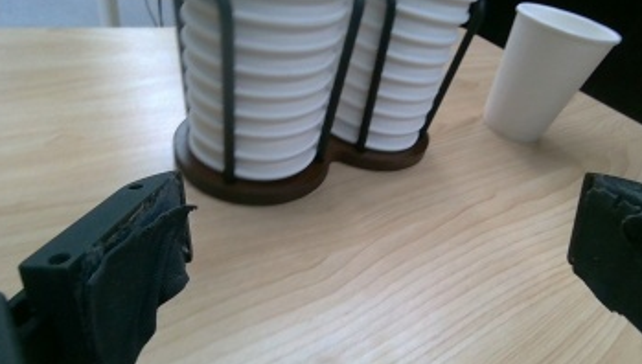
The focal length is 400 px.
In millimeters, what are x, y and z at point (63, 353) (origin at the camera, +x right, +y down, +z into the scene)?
(-40, 27, 63)

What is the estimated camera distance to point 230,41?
0.18 meters

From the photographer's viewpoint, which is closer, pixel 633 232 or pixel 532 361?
pixel 633 232

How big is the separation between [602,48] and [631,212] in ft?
1.05

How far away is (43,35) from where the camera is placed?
37.6cm

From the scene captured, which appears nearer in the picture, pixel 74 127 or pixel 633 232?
pixel 633 232

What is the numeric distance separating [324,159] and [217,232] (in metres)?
0.09

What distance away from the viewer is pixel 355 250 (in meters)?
0.24

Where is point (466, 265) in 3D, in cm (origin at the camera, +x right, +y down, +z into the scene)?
(8.9, 5.1, 24.1)

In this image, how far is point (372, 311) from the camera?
0.674 ft

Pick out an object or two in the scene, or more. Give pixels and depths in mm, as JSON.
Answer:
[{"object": "cup stacks", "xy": [315, 61], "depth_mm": 211}, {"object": "standing cup", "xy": [541, 70], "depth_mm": 335}]

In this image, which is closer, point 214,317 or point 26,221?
point 214,317

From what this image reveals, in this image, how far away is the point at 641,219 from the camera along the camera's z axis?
0.07 meters

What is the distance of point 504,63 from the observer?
1.196 feet

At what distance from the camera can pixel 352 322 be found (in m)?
0.20

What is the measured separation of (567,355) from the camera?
0.20 meters

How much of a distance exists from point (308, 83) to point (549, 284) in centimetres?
19.1

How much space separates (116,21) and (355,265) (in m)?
1.61
